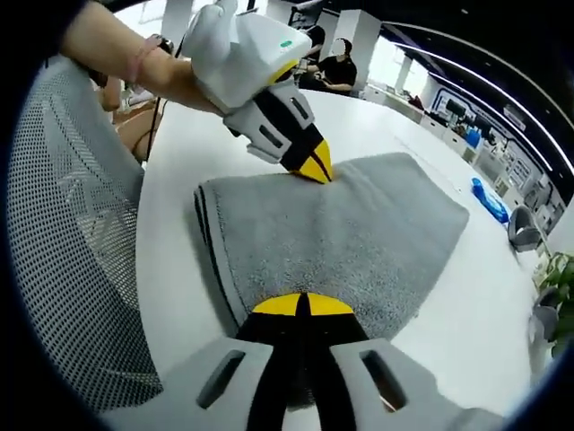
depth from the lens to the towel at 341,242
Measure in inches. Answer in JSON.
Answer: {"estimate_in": 5.9}
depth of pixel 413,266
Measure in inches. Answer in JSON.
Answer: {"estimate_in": 5.8}
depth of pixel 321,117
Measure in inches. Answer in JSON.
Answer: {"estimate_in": 16.4}
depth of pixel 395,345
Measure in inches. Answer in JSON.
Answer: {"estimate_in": 4.0}
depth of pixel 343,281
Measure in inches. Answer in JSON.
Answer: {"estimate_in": 5.0}
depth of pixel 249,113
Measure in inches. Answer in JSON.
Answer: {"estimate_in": 5.6}
